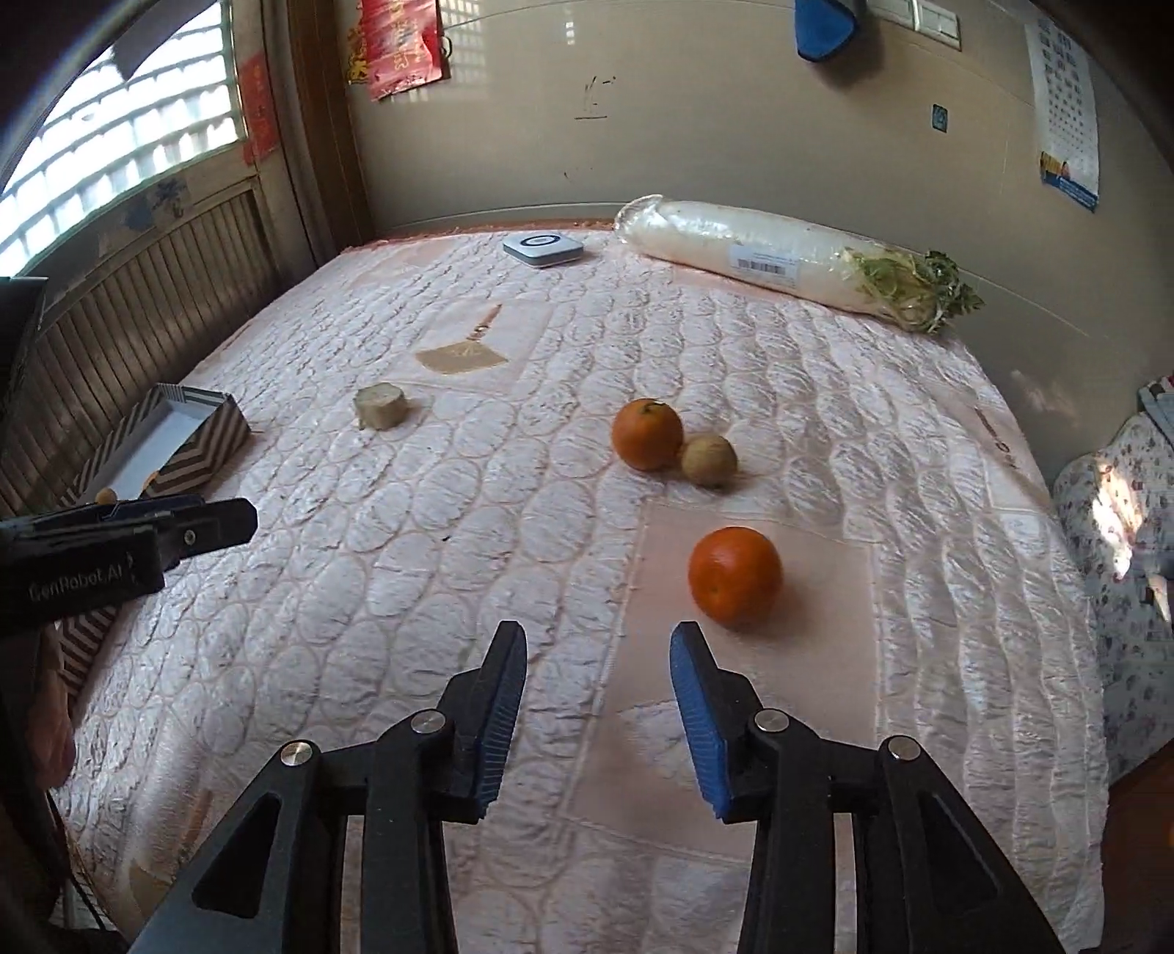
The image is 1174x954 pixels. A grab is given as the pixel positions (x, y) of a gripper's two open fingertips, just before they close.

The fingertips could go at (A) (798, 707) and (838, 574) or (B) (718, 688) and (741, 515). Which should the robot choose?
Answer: B

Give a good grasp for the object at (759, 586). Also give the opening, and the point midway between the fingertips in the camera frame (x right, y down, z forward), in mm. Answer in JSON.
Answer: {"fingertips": [[657, 564], [797, 618]], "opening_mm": 56, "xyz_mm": [50, 25, 158]}

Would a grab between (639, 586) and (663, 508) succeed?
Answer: No

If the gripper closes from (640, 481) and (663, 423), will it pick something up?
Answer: Yes

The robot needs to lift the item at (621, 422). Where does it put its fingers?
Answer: [[592, 443], [754, 463]]

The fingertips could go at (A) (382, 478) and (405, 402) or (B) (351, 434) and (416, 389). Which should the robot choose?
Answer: B

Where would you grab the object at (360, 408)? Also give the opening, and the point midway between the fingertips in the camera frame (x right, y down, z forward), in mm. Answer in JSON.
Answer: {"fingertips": [[346, 429], [420, 391]], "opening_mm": 52, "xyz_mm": [-126, -68, 249]}

